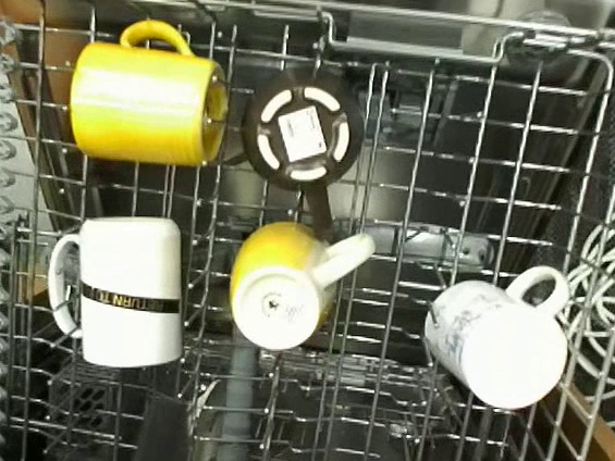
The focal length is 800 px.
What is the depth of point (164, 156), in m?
0.621
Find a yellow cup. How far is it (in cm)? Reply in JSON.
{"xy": [147, 99], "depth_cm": 59.5}
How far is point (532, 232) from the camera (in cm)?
68.0
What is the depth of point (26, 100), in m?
0.693
